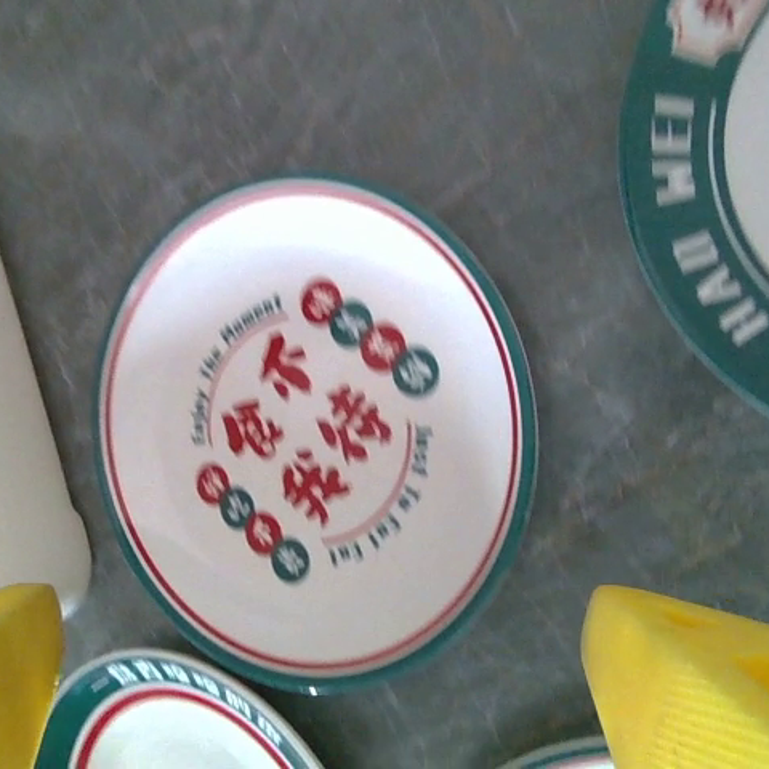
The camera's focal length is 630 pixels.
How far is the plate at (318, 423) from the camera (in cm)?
22.4
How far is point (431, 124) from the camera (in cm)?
21.4
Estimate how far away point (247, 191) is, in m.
0.237
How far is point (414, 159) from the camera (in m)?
0.216
